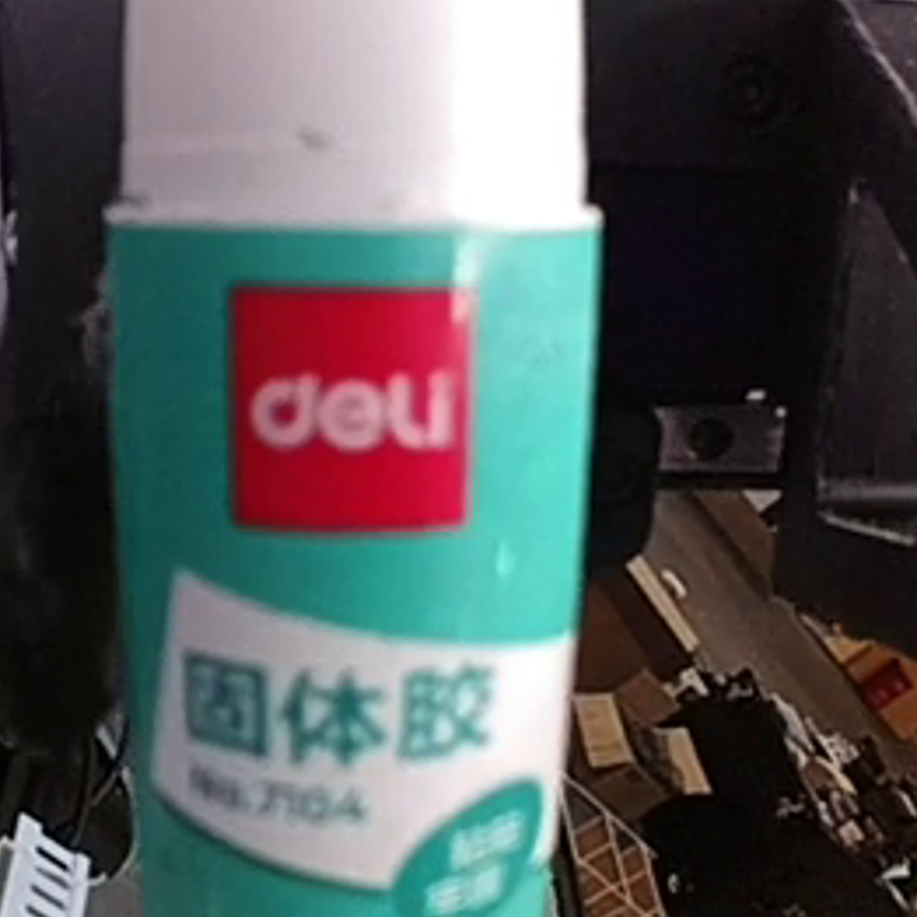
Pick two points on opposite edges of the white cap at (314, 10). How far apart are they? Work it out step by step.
Actual span ≈ 1.9 cm
Edges: (129, 8), (577, 13)
Span in the image = √((577 - 129)² + (13 - 8)²) = 448 px
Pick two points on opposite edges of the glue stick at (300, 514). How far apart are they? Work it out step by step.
Actual span ≈ 2.0 cm
Edges: (120, 514), (582, 514)
Span in the image = 582 - 120 = 462 px
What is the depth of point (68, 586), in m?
0.064
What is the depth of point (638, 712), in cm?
358.4
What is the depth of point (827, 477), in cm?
12.2
